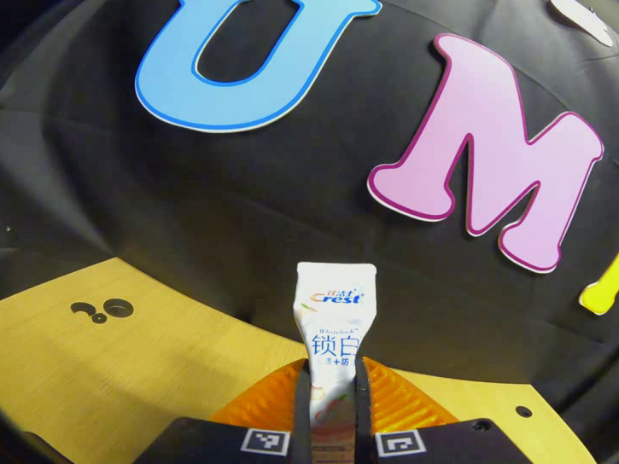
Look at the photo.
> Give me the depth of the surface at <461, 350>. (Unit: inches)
15.0 inches
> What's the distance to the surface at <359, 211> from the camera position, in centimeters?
33.4 centimeters
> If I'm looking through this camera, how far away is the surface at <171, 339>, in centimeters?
35.0 centimeters
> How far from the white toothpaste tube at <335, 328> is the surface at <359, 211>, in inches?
8.9 inches
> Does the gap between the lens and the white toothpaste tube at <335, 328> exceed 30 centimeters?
No
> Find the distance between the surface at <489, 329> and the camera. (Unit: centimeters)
35.5 centimeters
